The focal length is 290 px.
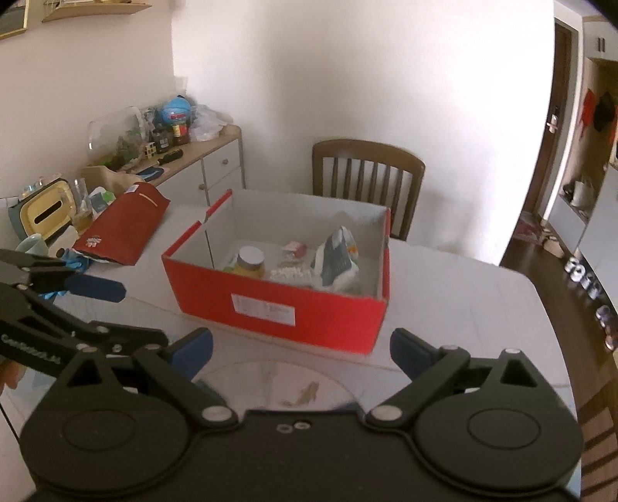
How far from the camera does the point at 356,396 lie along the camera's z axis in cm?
30.5

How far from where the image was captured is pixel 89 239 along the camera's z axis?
0.488 metres

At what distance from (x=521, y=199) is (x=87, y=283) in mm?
1381

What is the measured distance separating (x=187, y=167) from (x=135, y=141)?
0.264 meters

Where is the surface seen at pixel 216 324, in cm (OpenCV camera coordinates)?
(-12.1, 8.4, 38.5)

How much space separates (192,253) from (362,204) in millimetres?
270

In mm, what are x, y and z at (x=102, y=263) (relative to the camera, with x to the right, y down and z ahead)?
(-417, -4, 492)

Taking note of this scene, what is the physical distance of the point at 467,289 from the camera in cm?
44.0

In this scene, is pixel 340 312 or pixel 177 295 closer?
pixel 340 312

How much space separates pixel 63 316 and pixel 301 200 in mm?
402

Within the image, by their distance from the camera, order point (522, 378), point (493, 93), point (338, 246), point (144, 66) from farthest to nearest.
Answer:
1. point (144, 66)
2. point (493, 93)
3. point (338, 246)
4. point (522, 378)

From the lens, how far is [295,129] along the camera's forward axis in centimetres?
109.0

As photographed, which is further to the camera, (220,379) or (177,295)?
(177,295)

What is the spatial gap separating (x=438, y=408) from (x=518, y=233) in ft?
8.860

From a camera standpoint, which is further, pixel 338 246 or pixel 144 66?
pixel 144 66

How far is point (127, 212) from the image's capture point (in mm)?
543

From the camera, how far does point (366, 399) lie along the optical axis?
301 millimetres

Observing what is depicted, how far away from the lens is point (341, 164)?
1116 mm

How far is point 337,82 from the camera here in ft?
3.040

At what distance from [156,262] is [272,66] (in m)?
0.915

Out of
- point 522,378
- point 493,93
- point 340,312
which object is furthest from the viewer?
point 493,93

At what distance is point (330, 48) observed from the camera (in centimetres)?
84.3

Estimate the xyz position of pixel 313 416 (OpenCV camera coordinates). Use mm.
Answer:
(2, 33, 58)
